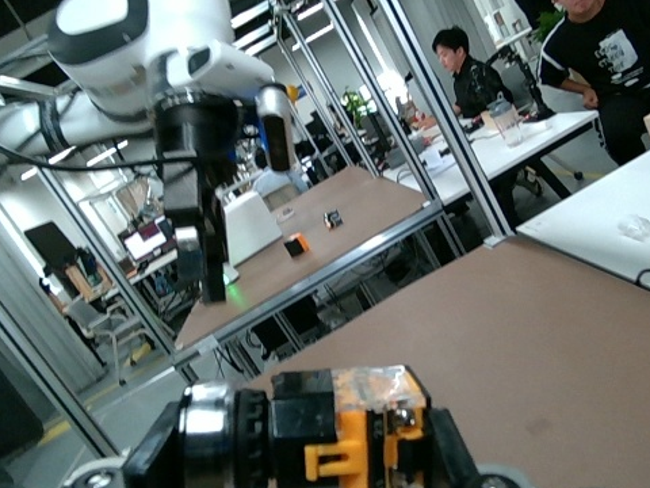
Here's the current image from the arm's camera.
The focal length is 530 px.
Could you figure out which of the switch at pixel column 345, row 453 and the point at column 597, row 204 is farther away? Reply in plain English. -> Comparing how far the switch at pixel column 345, row 453 and the point at column 597, row 204 are from the camera, the farther is the point at column 597, row 204.
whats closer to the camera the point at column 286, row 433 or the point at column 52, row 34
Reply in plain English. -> Of the point at column 286, row 433 and the point at column 52, row 34, the camera is closer to the point at column 286, row 433.
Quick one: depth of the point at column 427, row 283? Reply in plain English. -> The point at column 427, row 283 is at a depth of 134.7 cm.
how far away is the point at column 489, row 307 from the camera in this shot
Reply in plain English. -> The distance between the lens and the point at column 489, row 307 is 106.9 cm.
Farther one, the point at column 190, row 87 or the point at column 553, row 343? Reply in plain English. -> Checking the point at column 190, row 87 against the point at column 553, row 343, the farther from the camera turns out to be the point at column 553, row 343.
